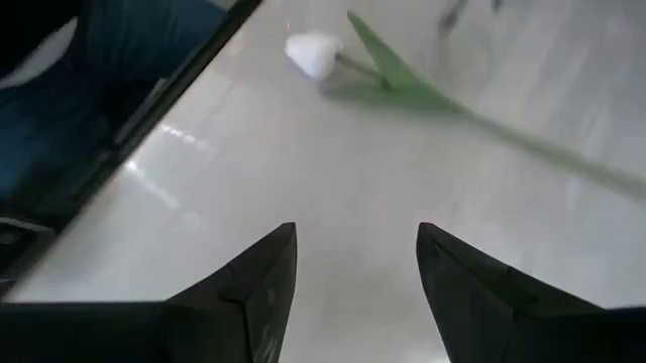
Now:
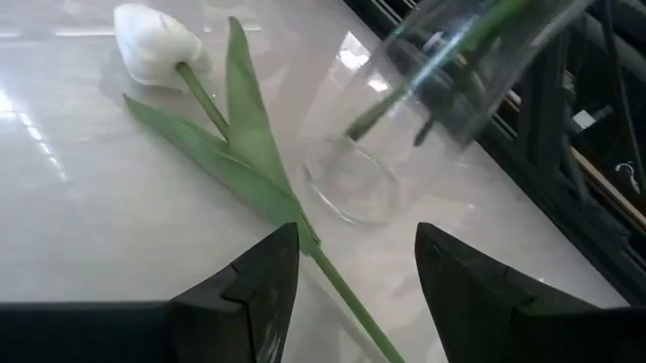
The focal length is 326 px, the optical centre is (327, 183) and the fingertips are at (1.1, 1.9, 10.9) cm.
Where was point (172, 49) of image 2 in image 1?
[330, 54]
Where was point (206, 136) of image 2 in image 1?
[373, 86]
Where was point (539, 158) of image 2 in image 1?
out of view
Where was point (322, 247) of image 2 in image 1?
[474, 109]
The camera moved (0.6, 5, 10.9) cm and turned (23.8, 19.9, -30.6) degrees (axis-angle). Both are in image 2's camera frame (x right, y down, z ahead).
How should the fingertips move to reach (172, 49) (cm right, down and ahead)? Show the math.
Match in image 1: (330, 54)
Lens distortion: small
With the camera's turn undone = (330, 54) rotated by (-23.8, -19.9, 30.6) degrees = (250, 178)
Parallax in y = 178 - 49 = 129 px
Pixels from centre = 178 - 183 = -5 px
Depth = (focal length · move down - pixels from centre · move ahead) / parallax = (326 · 5 - (-5) · 10.9) / 129 = (1630 - (-54.5)) / 129 = 1684.5 / 129 = 13.1 cm
Right of the camera = (x - centre x) · depth / focal length = (172 - 327) · 13.1 / 326 = -6.2 cm
Down from the camera = (y - centre y) · depth / focal length = (49 - 183) · 13.1 / 326 = -5.4 cm
From the fingertips = (right, down, depth) - fingertips = (-6.2, -5.4, 13.1) - (1.1, 1.9, 10.9) = (-7.3, -7.3, 2.2) cm
Would the fingertips close on that exact spot? no
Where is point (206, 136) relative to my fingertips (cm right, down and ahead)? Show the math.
Match in image 1: (373, 86)
Lens distortion: small
With the camera's turn undone = (373, 86) rotated by (-23.8, -19.9, 30.6) degrees = (269, 225)
Parallax in y = 225 - 136 = 89 px
Pixels from centre = 225 - 183 = 42 px
Depth = (focal length · move down - pixels from centre · move ahead) / parallax = (326 · 5 - 42 · 10.9) / 89 = (1630 - 457.8) / 89 = 1172.2 / 89 = 13.2 cm
Right of the camera = (x - centre x) · depth / focal length = (206 - 327) · 13.2 / 326 = -4.9 cm
Down from the camera = (y - centre y) · depth / focal length = (136 - 183) · 13.2 / 326 = -1.9 cm
From the fingertips = (right, down, depth) - fingertips = (-4.9, -1.9, 13.2) - (1.1, 1.9, 10.9) = (-6.0, -3.8, 2.3) cm
Would the fingertips close on that exact spot? no
